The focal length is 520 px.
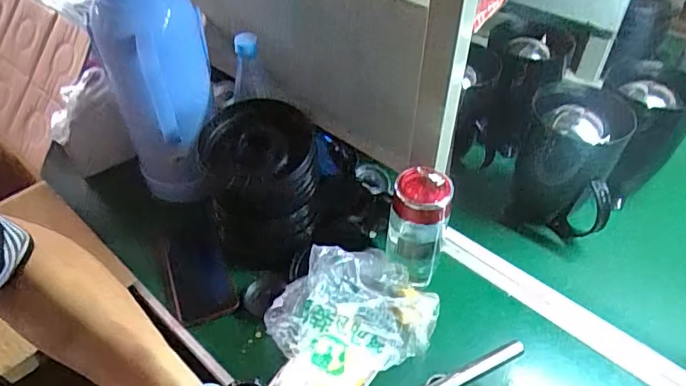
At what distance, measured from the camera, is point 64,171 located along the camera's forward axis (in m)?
0.85

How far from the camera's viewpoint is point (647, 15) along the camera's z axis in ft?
3.54

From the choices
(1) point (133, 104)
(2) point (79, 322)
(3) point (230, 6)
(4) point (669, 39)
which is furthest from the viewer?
(4) point (669, 39)

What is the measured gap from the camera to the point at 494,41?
3.039 feet

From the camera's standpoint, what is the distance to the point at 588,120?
0.72m

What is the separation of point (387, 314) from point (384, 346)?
0.116 feet

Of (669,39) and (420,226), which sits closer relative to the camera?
(420,226)

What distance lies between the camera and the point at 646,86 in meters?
0.78

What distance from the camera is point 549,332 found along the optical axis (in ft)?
2.14

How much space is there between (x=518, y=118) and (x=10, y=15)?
81.1 centimetres

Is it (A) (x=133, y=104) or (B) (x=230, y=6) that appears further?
(B) (x=230, y=6)

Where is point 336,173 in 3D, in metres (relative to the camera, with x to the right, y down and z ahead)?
(-0.011, -0.030, 0.811)

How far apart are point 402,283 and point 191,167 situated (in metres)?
0.33

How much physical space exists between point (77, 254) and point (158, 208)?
0.42m

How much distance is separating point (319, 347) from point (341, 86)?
0.51 meters

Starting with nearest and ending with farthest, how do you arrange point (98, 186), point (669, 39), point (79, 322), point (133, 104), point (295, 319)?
point (79, 322)
point (295, 319)
point (133, 104)
point (98, 186)
point (669, 39)

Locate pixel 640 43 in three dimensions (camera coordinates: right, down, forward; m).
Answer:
(0.629, -0.316, 1.099)

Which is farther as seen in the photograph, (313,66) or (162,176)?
(313,66)

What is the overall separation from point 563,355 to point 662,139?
0.38 m

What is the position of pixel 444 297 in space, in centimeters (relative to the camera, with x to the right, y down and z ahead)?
(13.3, 13.7, 67.9)

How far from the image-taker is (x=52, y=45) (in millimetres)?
746

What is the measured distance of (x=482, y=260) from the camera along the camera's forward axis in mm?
743

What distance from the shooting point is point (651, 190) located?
81.0 centimetres
